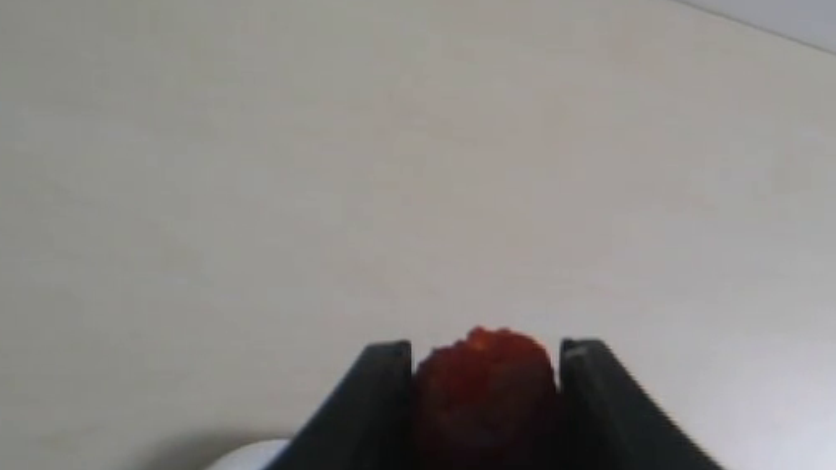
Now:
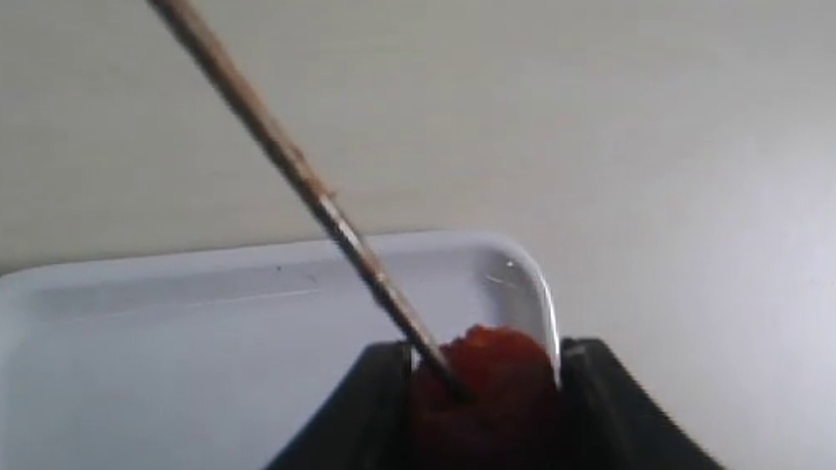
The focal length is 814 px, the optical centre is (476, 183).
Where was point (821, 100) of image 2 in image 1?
out of view
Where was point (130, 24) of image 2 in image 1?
[380, 227]
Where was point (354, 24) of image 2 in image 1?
[547, 252]
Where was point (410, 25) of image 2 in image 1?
[590, 260]
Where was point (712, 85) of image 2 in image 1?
[828, 354]
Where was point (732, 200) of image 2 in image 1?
[835, 467]
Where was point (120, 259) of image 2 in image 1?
hidden
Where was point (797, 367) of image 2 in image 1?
out of view
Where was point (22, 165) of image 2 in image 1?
[279, 337]
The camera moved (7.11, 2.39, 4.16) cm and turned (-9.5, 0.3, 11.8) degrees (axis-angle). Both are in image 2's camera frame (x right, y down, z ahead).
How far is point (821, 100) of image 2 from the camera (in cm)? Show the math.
In image 1: out of view, so can't triangulate
Estimated depth ≈ 39.8 cm
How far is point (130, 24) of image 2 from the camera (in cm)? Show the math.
In image 1: (380, 227)
Lens distortion: small
Without the rotation = (380, 227) rotated by (9.5, -0.3, -11.8) degrees = (373, 112)
Disparity in x = 373 - 130 = 243 px
Pixels from centre = 373 - 476 = -103 px
Depth = (focal length * move right - pixels from centre * move ahead) / disparity = (814 * 7.11 - (-103) * 4.16) / 243 = (5787.54 - (-428.48)) / 243 = 6216.02 / 243 = 25.6 cm
